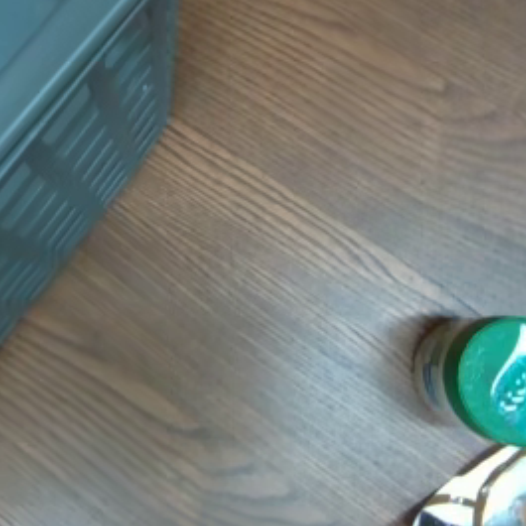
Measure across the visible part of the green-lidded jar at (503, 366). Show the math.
Physical size: about 6.1 cm
Endpoints: (503, 318), (503, 441)
Size in the image = 441 - 318 = 123 px
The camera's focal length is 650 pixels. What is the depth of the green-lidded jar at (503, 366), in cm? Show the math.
Distance = focal length * physical size / size in the image = 650 * 6.1 / 123 = 32.2 cm
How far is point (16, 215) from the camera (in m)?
0.27
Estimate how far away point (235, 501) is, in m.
0.41
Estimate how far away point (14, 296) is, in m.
0.36
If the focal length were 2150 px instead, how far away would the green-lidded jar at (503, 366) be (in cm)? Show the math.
Distance = focal length * physical size / size in the image = 2150 * 6.1 / 123 = 106.6 cm
